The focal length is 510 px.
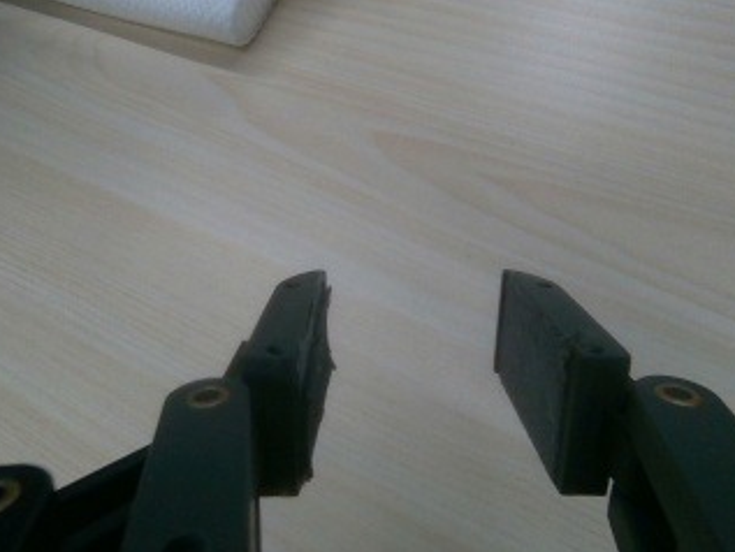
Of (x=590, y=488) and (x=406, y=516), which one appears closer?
(x=590, y=488)

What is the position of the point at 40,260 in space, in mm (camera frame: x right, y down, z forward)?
(-128, -6, 197)

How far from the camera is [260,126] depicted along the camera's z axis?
0.209 m

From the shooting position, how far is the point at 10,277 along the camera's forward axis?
196 mm

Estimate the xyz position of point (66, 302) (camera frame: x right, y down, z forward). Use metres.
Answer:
(-0.113, 0.010, 0.188)

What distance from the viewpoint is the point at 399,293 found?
0.173 metres

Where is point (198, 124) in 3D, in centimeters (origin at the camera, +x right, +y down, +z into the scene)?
(-7.2, -6.5, 21.4)

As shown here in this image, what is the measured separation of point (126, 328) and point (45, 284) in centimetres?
4.2

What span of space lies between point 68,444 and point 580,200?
0.194 metres

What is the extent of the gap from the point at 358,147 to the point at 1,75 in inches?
7.30

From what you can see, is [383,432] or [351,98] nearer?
[383,432]

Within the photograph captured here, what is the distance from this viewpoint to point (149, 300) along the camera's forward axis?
18.3 centimetres

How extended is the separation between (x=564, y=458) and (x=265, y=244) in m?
0.135

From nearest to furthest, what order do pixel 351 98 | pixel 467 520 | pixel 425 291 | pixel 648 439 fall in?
pixel 648 439
pixel 467 520
pixel 425 291
pixel 351 98

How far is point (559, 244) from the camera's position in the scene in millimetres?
174

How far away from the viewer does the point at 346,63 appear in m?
0.218

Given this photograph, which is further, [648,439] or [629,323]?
[629,323]

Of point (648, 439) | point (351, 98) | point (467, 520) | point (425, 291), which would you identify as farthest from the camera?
point (351, 98)

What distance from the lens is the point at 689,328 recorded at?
0.158 metres

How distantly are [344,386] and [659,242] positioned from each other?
0.382 ft

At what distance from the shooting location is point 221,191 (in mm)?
198

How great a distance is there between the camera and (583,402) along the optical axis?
0.242 ft

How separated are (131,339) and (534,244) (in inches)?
5.73
